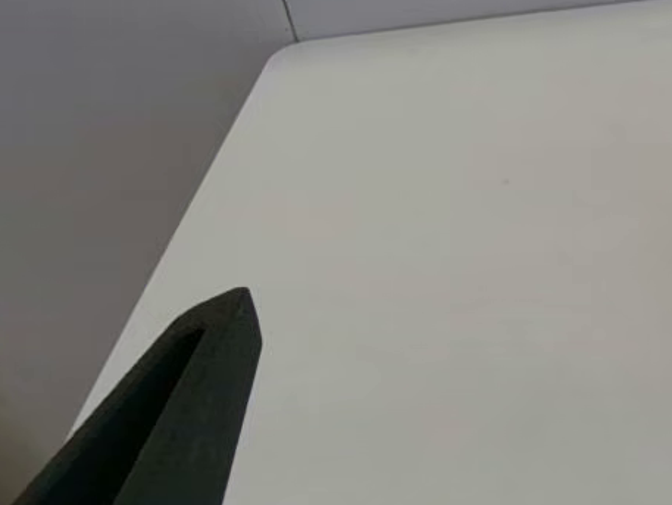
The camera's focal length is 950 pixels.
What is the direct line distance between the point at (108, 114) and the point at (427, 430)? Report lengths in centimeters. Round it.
~46 centimeters
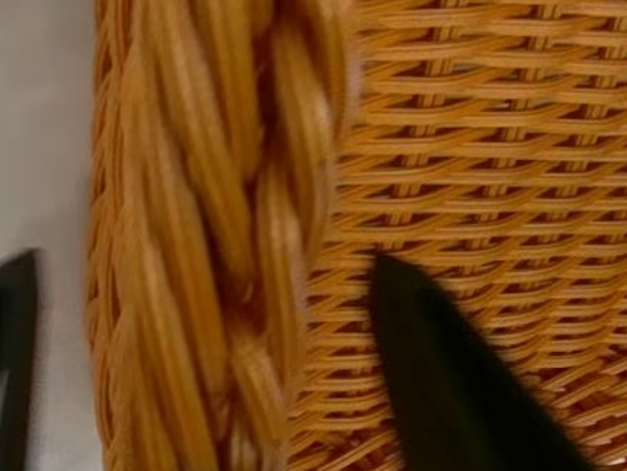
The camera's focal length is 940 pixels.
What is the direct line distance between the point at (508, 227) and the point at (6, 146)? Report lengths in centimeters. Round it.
~12 centimeters
